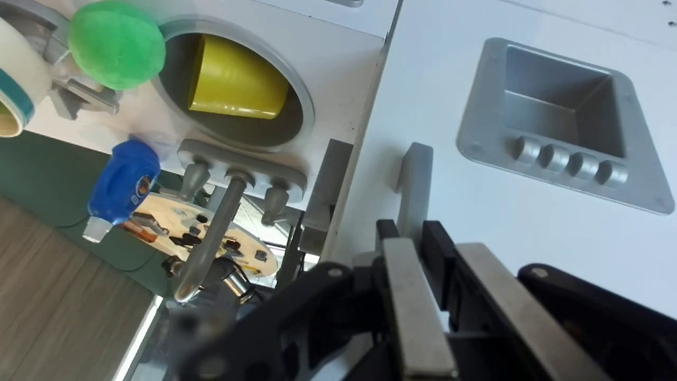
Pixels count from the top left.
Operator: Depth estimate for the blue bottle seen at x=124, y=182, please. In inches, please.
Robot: About 18.2 in.
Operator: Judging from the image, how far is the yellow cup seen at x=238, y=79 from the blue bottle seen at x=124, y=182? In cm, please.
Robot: About 22.0 cm apart.
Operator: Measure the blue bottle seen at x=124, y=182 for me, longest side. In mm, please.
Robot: About 133 mm.
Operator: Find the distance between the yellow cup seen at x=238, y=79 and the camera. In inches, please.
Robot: That's 13.7 in.
